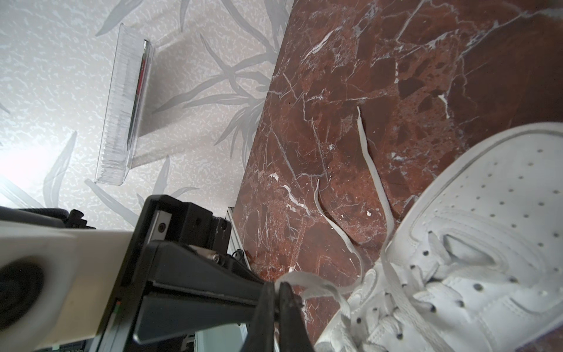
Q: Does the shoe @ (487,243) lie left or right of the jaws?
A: Right
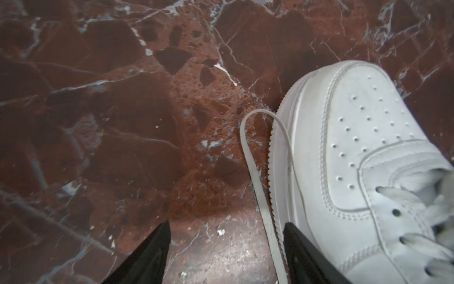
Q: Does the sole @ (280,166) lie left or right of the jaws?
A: Right
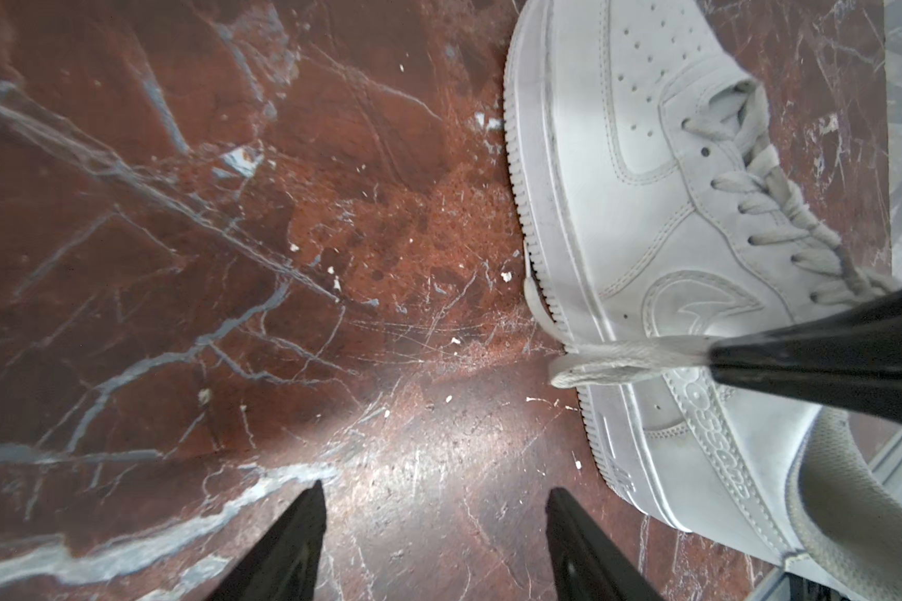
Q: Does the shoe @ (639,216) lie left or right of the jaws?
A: Right
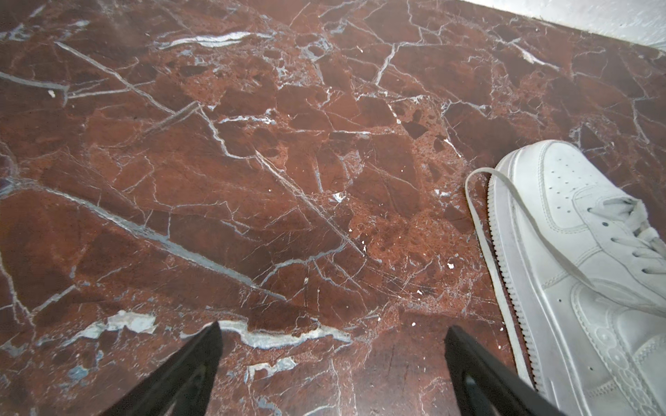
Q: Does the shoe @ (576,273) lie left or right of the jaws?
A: Right
